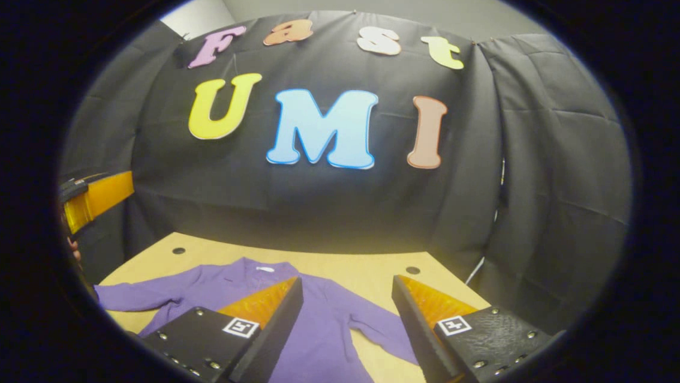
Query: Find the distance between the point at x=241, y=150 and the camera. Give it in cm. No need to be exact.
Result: 57
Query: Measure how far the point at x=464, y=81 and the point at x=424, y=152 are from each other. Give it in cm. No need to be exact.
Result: 38
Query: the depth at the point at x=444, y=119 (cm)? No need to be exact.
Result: 54
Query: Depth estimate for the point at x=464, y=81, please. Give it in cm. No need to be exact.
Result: 49
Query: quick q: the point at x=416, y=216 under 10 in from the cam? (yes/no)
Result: No
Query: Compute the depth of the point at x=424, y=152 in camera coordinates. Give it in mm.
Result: 567
